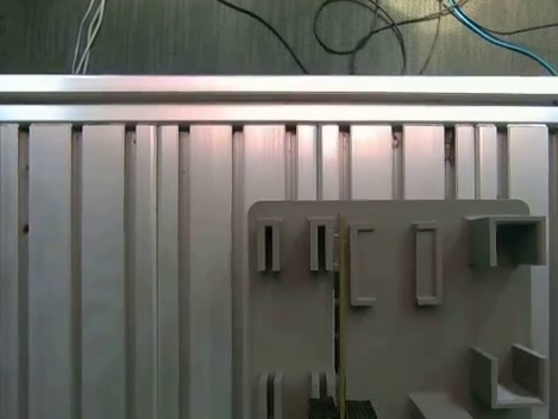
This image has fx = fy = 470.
Input: How far is it from the surface at (x=393, y=168) over to the surface at (x=427, y=26), in centimetres?
Output: approx. 101.1 cm
Input: Can you measure the surface at (x=73, y=91) to the surface at (x=256, y=357), in centimetres?
Output: approx. 23.8 cm
Input: Am I right that the surface at (x=427, y=26) is closer to the camera than the surface at (x=303, y=371), or not? Yes or no?
Output: no
Input: At what distance from the camera does the surface at (x=393, y=168) appear, in centimetres?
Output: approx. 35.4 cm
Input: does the camera sit more than 70 cm from the surface at (x=176, y=85)
Yes or no?
Output: no
Input: Estimate the distance that separates the surface at (x=384, y=187) and the surface at (x=303, y=371). Measure in centimetres.
Output: approx. 14.8 cm
Input: Report the depth value at the surface at (x=384, y=187). Measure in centimetres.
Output: approx. 34.9 cm
Input: More than 30 cm between the camera and the surface at (x=73, y=91)? Yes or no?
Output: yes
